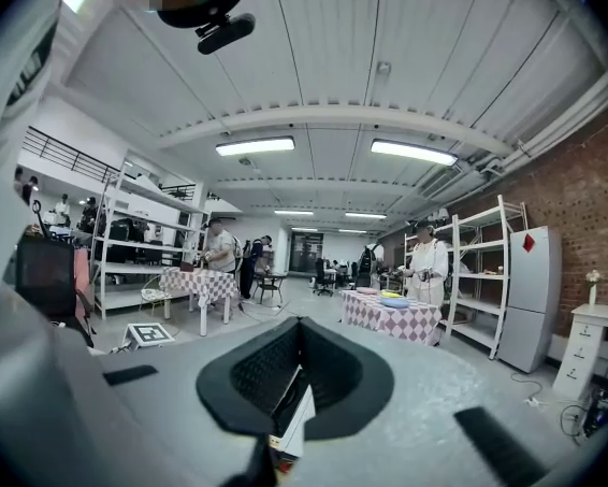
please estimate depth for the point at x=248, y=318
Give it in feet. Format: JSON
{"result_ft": 8.0}
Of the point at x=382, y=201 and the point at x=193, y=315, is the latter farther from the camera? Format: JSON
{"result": false}
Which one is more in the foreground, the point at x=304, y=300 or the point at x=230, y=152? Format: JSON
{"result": "point at x=230, y=152"}
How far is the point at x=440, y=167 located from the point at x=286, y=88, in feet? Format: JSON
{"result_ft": 9.1}
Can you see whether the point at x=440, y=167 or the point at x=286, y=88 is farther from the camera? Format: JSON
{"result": "point at x=440, y=167"}
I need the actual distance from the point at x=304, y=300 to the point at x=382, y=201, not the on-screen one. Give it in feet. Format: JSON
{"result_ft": 11.1}
